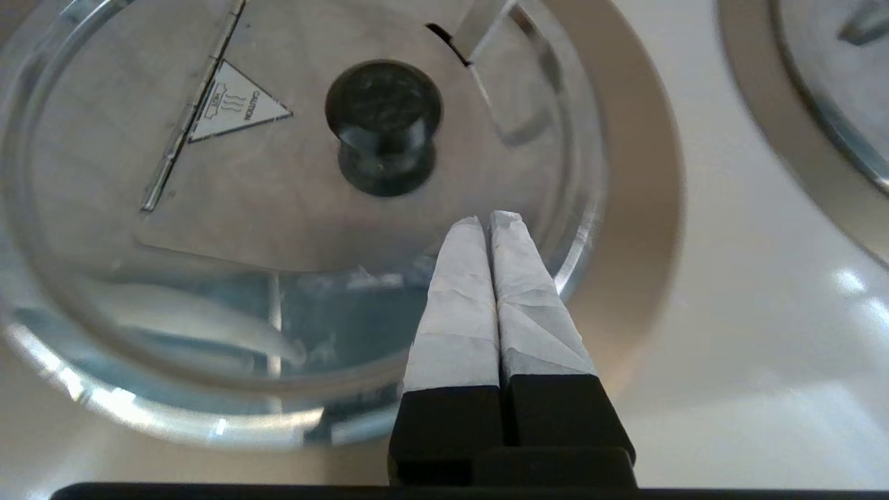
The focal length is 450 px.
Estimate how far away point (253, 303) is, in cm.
16.5
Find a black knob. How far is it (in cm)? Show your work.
Location: (384, 99)
Edges: (372, 61), (404, 192)
Apparent span = sqrt((404 - 372)**2 + (192 - 61)**2) = 135 px
Physical span ~ 5.4 cm
Depth = focal length * physical span / apparent span = 450 * 5.4 / 135 = 18.0 cm
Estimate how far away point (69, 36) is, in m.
0.199
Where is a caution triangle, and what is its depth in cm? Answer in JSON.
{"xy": [239, 106], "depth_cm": 19.9}
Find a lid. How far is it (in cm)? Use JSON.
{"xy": [258, 144], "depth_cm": 19.3}
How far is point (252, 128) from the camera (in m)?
0.196
